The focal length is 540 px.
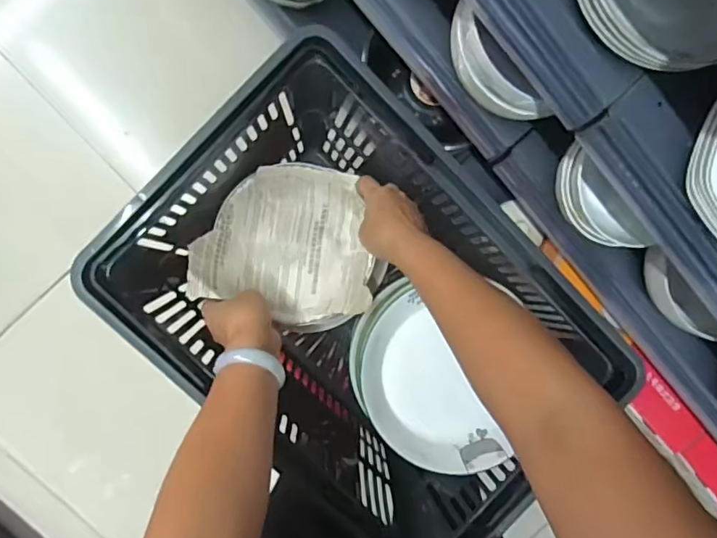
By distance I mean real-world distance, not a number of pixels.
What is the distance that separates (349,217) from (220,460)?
1.041 ft

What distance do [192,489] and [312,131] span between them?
0.466m

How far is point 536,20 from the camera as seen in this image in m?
0.535

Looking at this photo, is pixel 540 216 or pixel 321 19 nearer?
pixel 540 216

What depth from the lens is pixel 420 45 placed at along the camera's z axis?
0.764 m

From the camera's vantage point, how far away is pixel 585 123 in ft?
1.758

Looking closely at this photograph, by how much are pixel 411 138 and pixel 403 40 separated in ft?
1.107

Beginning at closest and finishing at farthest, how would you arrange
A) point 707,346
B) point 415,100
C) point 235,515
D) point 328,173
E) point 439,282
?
point 235,515
point 439,282
point 328,173
point 707,346
point 415,100

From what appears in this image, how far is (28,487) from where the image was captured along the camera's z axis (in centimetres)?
113.0

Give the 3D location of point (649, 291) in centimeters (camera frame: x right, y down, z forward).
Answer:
(40.0, 3.1, 73.4)

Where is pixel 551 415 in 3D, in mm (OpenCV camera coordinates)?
(122, 93, 336)

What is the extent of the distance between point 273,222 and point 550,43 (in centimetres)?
34.1

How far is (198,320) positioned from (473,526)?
35.4 centimetres

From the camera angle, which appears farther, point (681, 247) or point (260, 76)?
point (681, 247)

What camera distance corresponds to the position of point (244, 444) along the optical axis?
15.76 inches

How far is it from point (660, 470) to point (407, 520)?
1.205 feet

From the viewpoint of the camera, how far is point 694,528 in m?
0.259

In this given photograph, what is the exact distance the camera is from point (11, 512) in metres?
1.090

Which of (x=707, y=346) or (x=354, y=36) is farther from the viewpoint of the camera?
(x=354, y=36)

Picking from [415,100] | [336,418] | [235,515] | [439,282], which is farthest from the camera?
[415,100]

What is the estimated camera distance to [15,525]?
3.552 ft

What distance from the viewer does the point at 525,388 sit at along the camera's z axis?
1.171 ft

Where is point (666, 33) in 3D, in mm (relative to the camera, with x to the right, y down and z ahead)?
(263, -200, 469)
